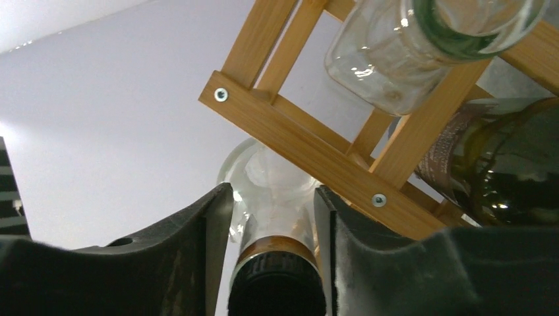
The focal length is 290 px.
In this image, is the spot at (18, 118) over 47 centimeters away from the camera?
yep

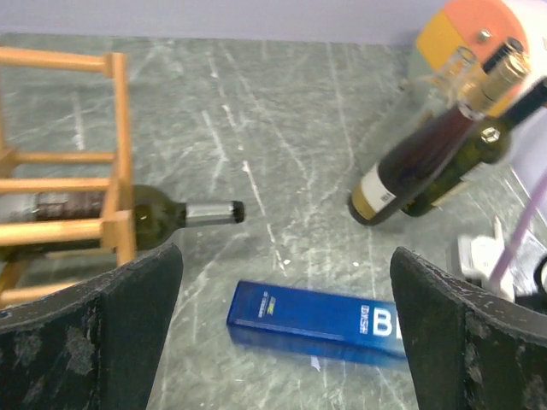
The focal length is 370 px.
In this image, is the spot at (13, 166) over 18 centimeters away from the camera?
yep

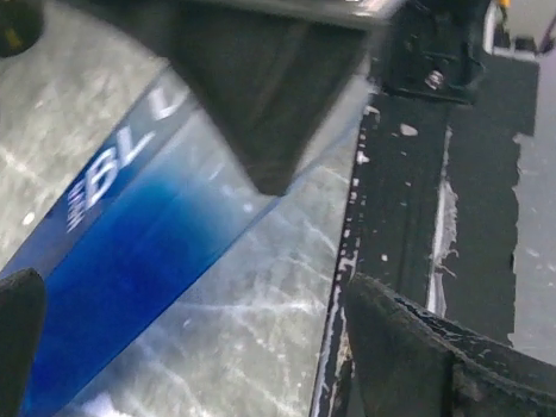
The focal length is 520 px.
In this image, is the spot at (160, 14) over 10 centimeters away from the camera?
yep

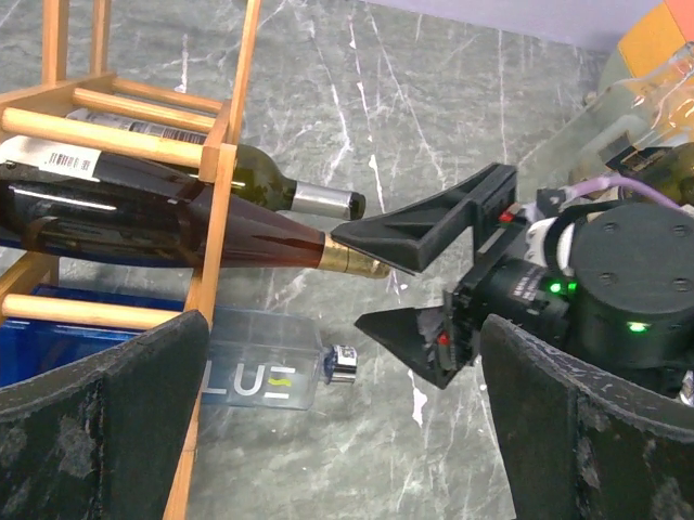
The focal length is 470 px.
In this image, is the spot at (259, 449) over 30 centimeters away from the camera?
yep

